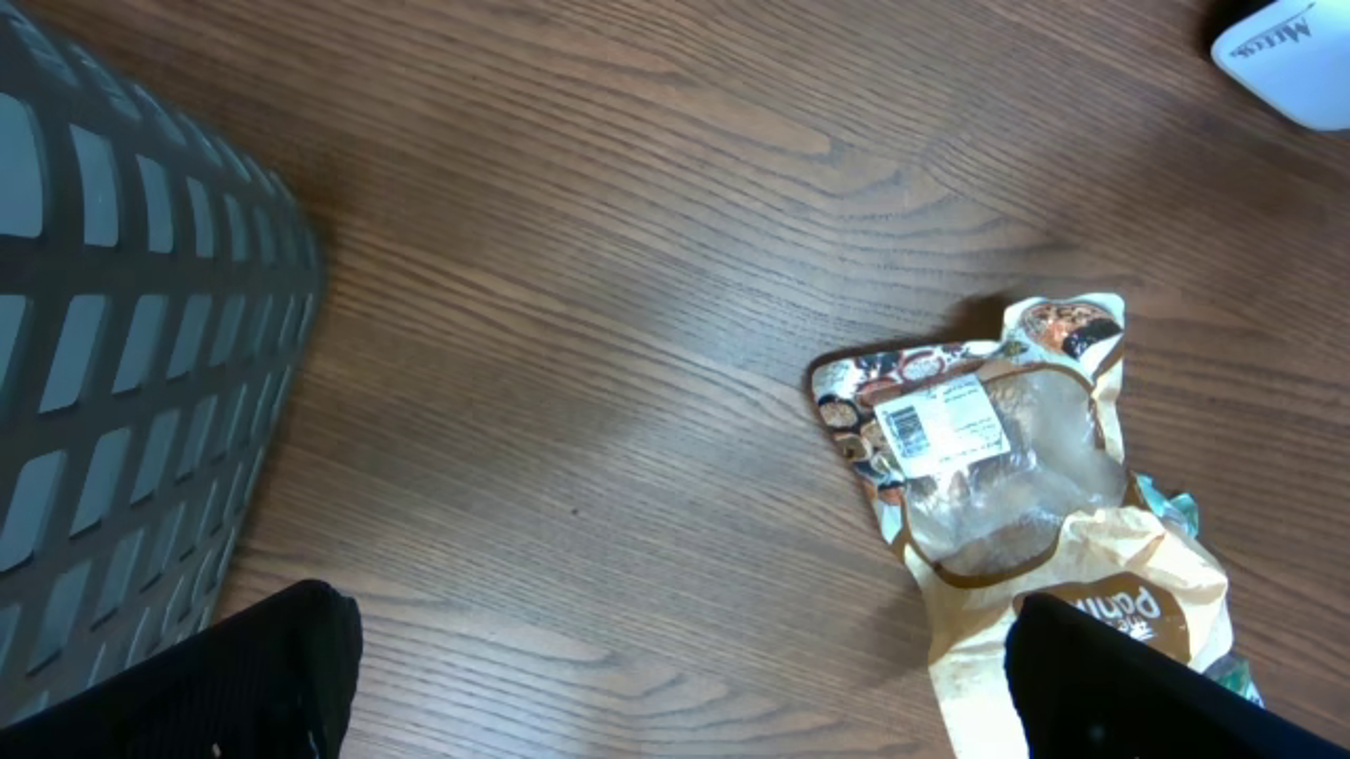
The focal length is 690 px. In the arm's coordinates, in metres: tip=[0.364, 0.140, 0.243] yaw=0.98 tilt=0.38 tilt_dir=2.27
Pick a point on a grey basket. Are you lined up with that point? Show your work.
Grey basket: at (161, 266)
Where the gripper would land: (620, 400)
Error right in the image ≈ -0.121 m
Error up in the image ≈ 0.054 m
Image right, in the arm's axes = (cos(yaw), sin(yaw)) = (cos(0.98), sin(0.98)) = (0.557, 0.830)
Image up, in the arm's axes = (-sin(yaw), cos(yaw)) = (-0.830, 0.557)
Move = error right × image right + error up × image up = -0.121 × (0.557, 0.830) + 0.054 × (-0.830, 0.557) = (-0.112, -0.070) m
Target = tip + move = (0.364, 0.140) + (-0.112, -0.070) = (0.252, 0.070) m
Distance to move = √((-0.112)² + (-0.070)²) = 0.132 m
Lined up (within 0.02 m)? 0.132 ≥ 0.02, so no
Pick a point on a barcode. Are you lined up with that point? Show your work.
Barcode: at (908, 429)
Where the gripper would land: (620, 400)
Error right in the image ≈ 0.133 m
Error up in the image ≈ -0.008 m
Image right, in the arm's axes = (cos(yaw), sin(yaw)) = (cos(0.98), sin(0.98)) = (0.557, 0.830)
Image up, in the arm's axes = (-sin(yaw), cos(yaw)) = (-0.830, 0.557)
Move = error right × image right + error up × image up = 0.133 × (0.557, 0.830) + (-0.008) × (-0.830, 0.557) = (0.081, 0.106) m
Target = tip + move = (0.364, 0.140) + (0.081, 0.106) = (0.445, 0.246) m
Distance to move = √(0.081² + 0.106²) = 0.133 m
Lined up (within 0.02 m)? 0.133 ≥ 0.02, so no
